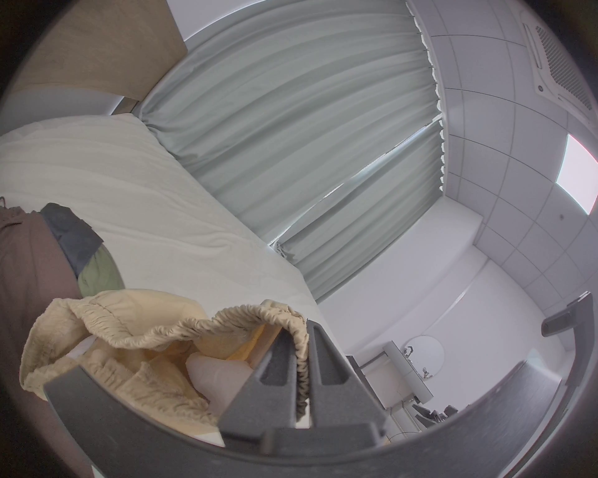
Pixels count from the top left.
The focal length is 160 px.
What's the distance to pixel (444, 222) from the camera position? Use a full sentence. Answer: The depth of pixel (444, 222) is 1.94 m.
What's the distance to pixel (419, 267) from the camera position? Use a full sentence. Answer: The depth of pixel (419, 267) is 1.87 m.
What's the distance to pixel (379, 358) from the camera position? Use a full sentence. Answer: The depth of pixel (379, 358) is 1.81 m.
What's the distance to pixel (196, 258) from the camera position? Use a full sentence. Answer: The depth of pixel (196, 258) is 0.49 m.
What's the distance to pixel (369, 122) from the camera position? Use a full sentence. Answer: The depth of pixel (369, 122) is 1.09 m.
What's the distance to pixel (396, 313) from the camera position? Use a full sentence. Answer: The depth of pixel (396, 313) is 1.77 m.
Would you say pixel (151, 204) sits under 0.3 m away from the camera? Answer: No
